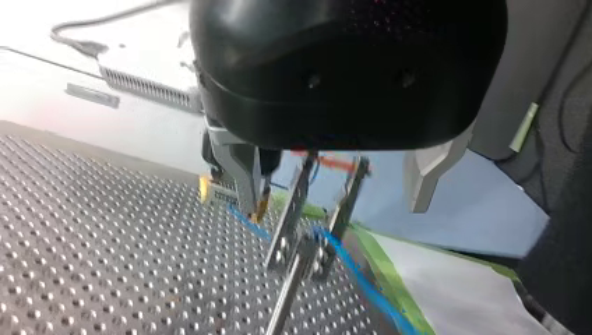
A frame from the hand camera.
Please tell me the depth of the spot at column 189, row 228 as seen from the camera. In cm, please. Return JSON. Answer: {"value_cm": 46.2}
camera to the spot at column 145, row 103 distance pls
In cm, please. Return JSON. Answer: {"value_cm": 104.9}
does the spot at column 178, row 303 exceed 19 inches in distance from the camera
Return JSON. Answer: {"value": false}
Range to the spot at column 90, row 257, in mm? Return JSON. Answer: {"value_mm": 348}
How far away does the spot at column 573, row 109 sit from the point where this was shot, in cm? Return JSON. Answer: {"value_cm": 97.3}
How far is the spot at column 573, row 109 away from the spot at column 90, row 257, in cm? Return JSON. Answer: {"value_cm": 103.7}
